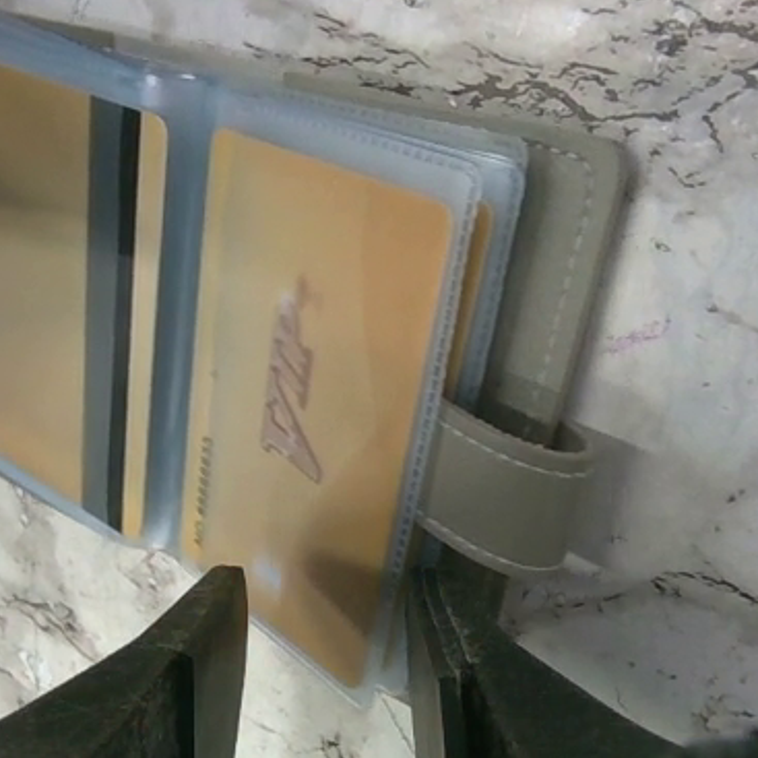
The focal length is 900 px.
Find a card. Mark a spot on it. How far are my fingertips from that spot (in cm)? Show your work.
Where the fingertips would meet: at (329, 585), depth ≈ 14.9 cm
Card: at (323, 257), depth ≈ 14.2 cm
Ahead = object depth − fingertip depth = 14.2 − 14.9 = -0.7 cm
Right of the fingertips ≈ -0.1 cm
Down from the fingertips ≈ -5.3 cm
Straight-line distance = √(ahead² + right² + down²) = √((-0.7)² + (-0.1)² + (-5.3)²) = 5.3 cm
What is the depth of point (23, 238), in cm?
18.4
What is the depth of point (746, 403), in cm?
12.5
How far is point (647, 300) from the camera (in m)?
0.128
